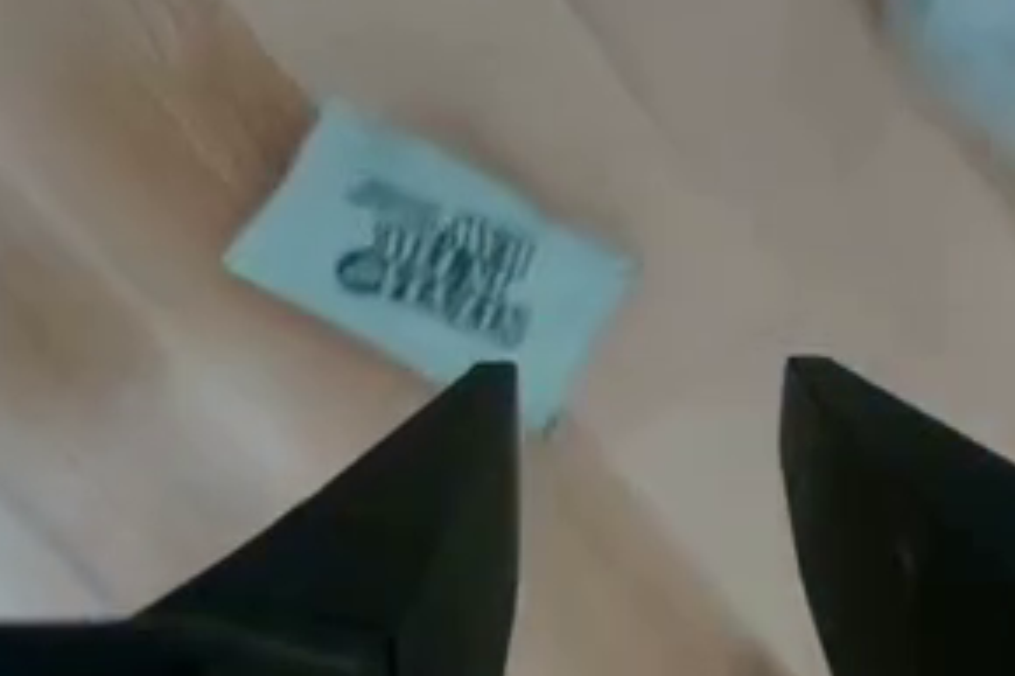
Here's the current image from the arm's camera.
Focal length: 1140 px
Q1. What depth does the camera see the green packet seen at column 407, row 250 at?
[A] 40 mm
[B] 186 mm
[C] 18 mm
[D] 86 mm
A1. B

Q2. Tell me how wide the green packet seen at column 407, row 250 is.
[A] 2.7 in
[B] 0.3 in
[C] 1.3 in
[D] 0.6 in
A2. C

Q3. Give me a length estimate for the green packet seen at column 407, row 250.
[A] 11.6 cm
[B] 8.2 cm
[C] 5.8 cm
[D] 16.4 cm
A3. C

